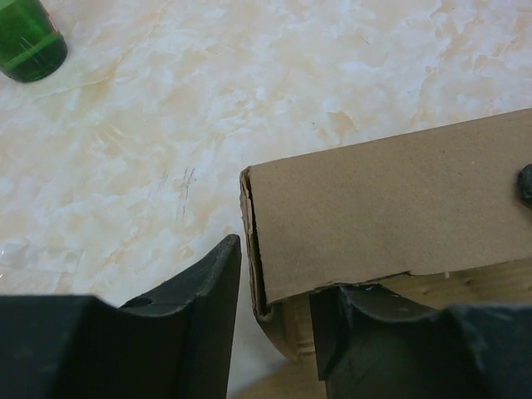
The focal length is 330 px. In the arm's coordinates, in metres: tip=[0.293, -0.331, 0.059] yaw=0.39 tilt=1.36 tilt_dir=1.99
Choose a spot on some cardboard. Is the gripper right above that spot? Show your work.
Cardboard: at (424, 203)
Going straight down, the gripper lands at: (272, 241)
Error right in the picture ≈ 0.052 m
Error up in the picture ≈ -0.011 m (measured parallel to the ground, though from here the point appears above the landing spot)
Picture right, in the arm's axes = (cos(yaw), sin(yaw)) = (cos(0.39), sin(0.39)) = (0.925, 0.380)
Picture up, in the arm's axes = (-sin(yaw), cos(yaw)) = (-0.380, 0.925)
Move = error right × picture right + error up × picture up = 0.052 × (0.925, 0.380) + (-0.011) × (-0.380, 0.925) = (0.052, 0.010) m
Target = tip + move = (0.293, -0.331) + (0.052, 0.010) = (0.345, -0.321) m
Length of the move = √(0.052² + 0.010²) = 0.053 m
Lined up (within 0.02 m)? 0.053 ≥ 0.02, so no
